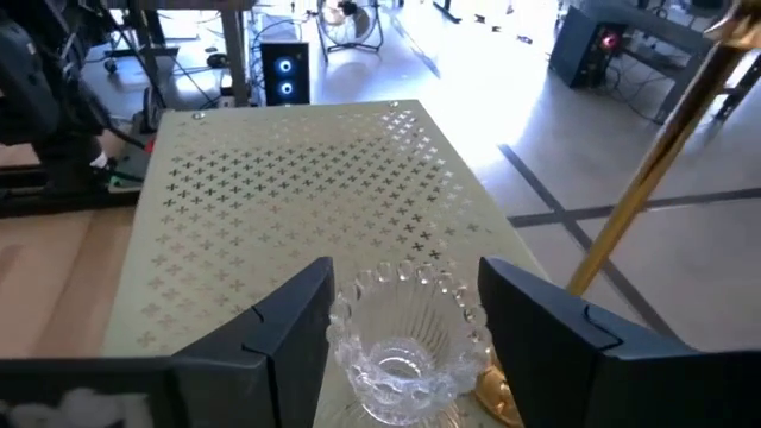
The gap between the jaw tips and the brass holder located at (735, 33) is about 3.6 in.
